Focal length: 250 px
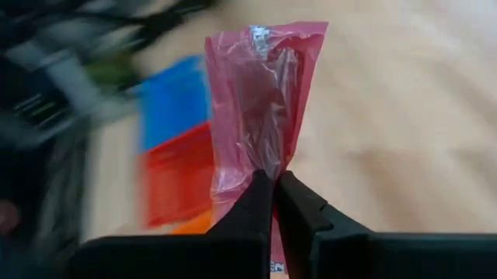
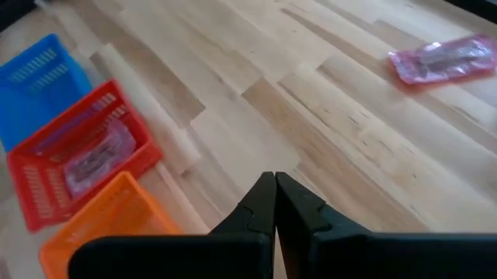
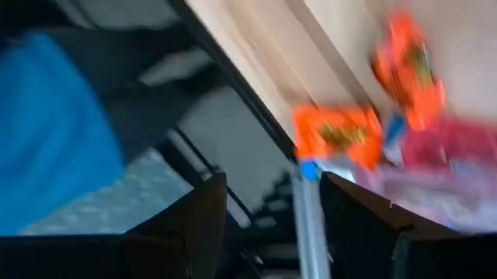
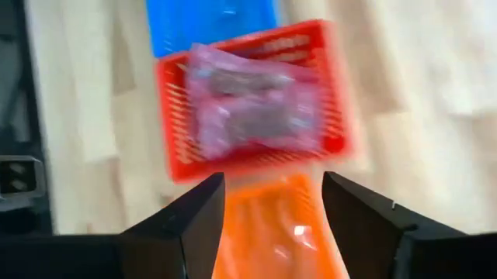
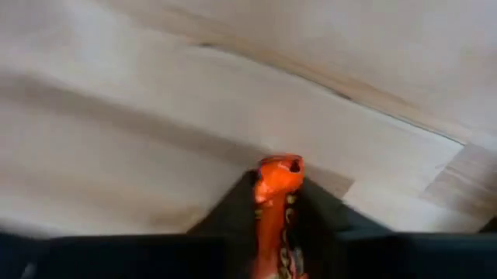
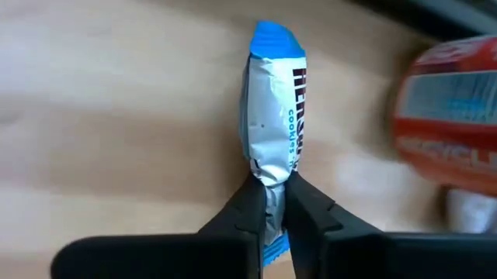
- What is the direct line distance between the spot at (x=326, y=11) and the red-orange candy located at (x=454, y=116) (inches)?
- 2.5 inches
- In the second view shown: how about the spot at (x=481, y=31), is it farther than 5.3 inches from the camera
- yes
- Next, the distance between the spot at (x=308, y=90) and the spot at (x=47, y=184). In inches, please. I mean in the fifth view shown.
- 5.4 inches
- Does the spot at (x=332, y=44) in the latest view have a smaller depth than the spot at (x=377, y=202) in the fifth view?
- yes
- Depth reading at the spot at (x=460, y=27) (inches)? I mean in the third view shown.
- 6.1 inches
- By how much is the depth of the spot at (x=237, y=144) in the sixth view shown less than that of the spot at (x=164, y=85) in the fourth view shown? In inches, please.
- 4.8 inches
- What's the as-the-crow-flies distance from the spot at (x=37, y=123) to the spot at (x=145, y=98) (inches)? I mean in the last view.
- 1.4 inches
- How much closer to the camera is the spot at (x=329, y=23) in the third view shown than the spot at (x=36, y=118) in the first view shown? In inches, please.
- 19.6 inches
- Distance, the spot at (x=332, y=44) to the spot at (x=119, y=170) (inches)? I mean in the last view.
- 3.9 inches
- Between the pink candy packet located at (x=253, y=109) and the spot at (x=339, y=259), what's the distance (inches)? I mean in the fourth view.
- 6.5 inches
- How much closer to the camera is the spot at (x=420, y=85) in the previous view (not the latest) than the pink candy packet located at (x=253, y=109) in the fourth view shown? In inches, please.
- 4.5 inches
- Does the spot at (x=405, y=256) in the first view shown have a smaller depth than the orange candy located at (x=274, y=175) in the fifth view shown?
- yes
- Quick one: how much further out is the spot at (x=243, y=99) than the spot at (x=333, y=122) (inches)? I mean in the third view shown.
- 2.4 inches
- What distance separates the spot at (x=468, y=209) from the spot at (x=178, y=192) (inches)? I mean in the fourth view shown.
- 11.0 inches
